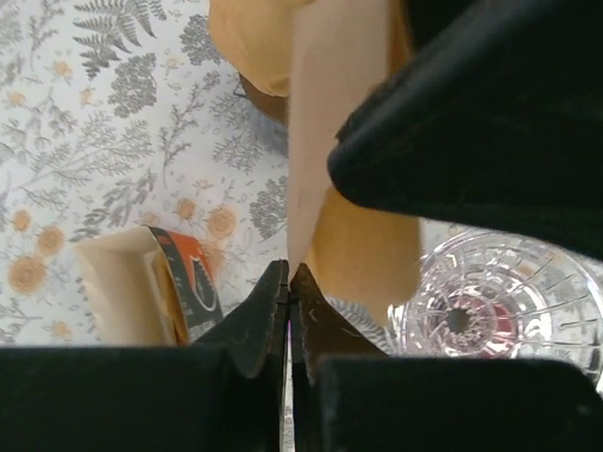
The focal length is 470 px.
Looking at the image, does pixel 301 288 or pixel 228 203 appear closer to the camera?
pixel 301 288

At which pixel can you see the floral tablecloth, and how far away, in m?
(56, 51), 0.486 m

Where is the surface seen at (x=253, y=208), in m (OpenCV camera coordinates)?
(-0.047, -0.017, 0.454)

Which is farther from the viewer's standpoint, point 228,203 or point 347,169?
point 228,203

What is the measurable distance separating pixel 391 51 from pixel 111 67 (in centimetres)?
46.4

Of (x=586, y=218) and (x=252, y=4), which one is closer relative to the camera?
(x=586, y=218)

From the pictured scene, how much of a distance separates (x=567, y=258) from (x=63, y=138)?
0.47m

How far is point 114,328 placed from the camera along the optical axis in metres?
0.33

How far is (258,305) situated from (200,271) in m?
0.32

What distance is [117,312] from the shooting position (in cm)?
34.2

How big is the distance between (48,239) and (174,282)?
0.720 feet

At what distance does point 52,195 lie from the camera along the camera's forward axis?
0.47 meters

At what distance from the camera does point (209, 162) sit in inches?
18.20

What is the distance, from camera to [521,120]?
0.05 meters

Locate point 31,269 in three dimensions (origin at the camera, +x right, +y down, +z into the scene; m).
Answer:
(-0.272, 0.044, 0.461)

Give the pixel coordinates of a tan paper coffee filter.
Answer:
(347,112)

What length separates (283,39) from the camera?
0.34 meters

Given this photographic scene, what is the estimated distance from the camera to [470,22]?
4.8 centimetres

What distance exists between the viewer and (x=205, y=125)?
467mm
